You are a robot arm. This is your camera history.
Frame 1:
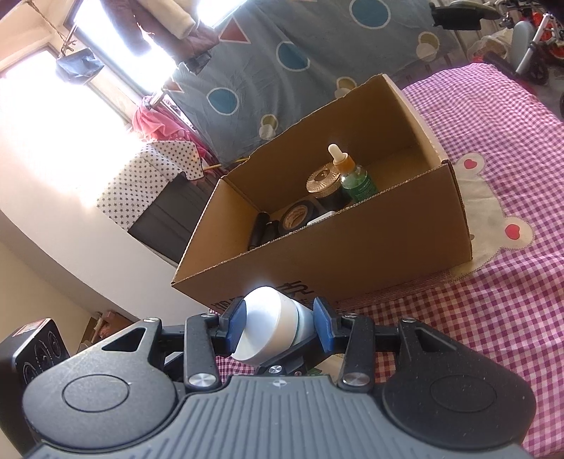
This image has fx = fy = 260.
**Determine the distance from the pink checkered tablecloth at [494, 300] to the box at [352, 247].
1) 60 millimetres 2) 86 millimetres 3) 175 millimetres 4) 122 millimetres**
4)

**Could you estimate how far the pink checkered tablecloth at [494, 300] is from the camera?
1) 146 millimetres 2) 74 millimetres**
1)

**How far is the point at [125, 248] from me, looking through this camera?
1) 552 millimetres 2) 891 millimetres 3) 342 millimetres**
2)

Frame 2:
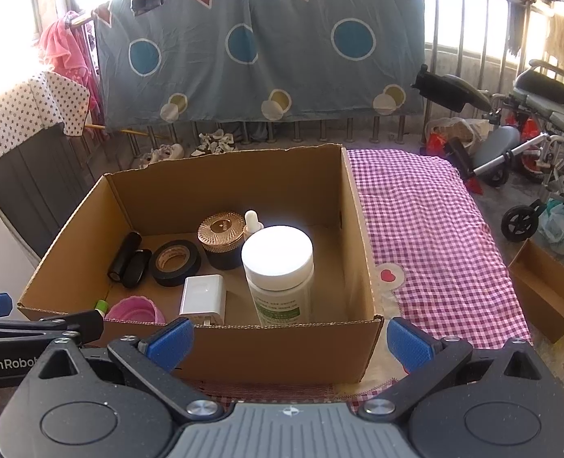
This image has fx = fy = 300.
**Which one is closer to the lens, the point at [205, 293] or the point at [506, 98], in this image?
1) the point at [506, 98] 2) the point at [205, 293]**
2)

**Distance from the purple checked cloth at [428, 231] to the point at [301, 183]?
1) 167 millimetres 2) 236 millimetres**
1)

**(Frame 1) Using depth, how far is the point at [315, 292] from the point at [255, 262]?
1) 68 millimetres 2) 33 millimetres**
1)

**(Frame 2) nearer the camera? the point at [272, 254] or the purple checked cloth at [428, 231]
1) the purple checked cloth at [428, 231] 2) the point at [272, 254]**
2)

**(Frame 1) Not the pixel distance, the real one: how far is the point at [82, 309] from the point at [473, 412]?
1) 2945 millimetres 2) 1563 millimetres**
2)

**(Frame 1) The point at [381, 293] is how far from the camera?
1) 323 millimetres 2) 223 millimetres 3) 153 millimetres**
2)

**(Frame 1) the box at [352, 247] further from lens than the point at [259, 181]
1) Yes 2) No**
2)

